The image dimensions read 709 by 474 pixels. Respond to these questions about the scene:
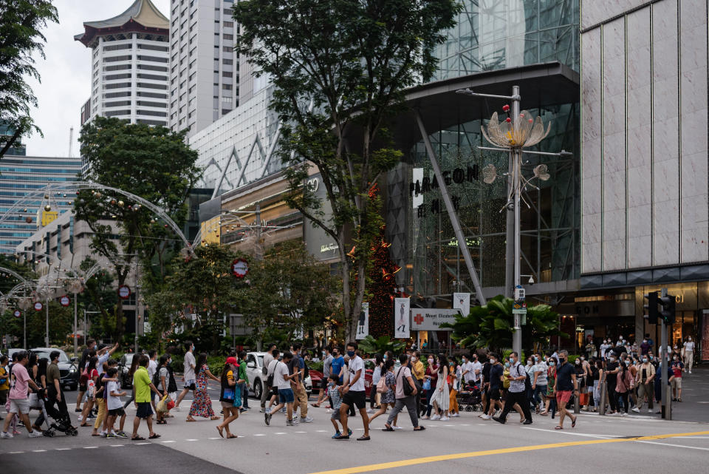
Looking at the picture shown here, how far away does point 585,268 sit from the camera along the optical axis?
1740 inches

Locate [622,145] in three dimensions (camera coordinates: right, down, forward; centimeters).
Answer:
(1337, -456, 4200)

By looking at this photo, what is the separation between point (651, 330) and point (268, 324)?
20.2 metres

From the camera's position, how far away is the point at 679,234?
38.8m

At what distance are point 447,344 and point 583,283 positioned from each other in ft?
57.9

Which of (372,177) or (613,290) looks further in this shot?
(613,290)

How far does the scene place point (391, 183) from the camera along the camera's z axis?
63.4 m

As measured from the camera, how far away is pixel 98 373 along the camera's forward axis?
19984mm

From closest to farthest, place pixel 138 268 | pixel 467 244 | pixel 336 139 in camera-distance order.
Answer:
pixel 336 139
pixel 467 244
pixel 138 268

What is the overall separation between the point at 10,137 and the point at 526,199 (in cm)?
3488

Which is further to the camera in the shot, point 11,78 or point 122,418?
point 11,78

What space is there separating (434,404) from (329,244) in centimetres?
4633

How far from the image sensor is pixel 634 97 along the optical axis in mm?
41406

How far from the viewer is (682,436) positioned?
16672mm

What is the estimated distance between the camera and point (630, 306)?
159 feet

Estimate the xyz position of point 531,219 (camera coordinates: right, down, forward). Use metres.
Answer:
(10.66, -1.07, 50.84)

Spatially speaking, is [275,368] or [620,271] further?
[620,271]

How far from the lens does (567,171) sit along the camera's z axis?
160 ft

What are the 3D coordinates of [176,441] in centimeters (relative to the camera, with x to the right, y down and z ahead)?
(-345, 396, 1641)

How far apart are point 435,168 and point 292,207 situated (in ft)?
67.8

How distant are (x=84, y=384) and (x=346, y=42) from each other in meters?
15.2

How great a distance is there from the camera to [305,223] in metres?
72.1

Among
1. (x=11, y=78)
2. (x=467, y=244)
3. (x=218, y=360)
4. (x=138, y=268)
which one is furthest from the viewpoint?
(x=138, y=268)
